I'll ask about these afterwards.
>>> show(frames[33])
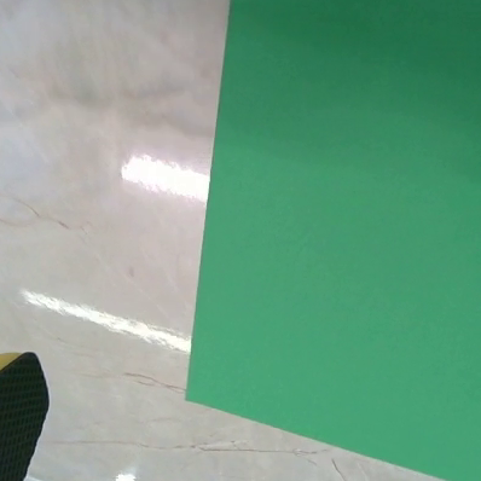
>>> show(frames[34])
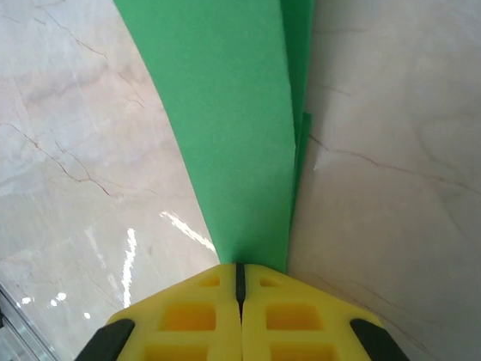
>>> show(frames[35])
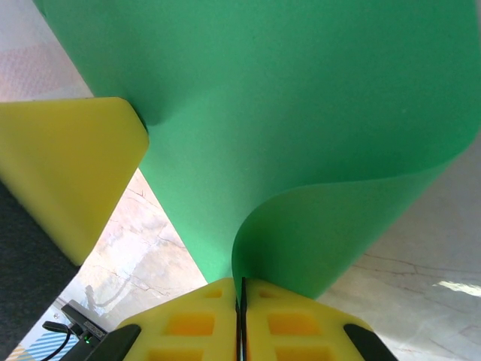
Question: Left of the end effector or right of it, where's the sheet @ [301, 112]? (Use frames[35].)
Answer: Right, no doubt.

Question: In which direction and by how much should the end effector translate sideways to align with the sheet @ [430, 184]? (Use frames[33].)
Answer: I'd say 4.3 centimeters to the right.

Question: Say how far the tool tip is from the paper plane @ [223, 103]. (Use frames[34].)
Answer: About 5.0 centimeters straight-line.

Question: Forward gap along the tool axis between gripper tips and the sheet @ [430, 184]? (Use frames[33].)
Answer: Approximately 5.2 centimeters.

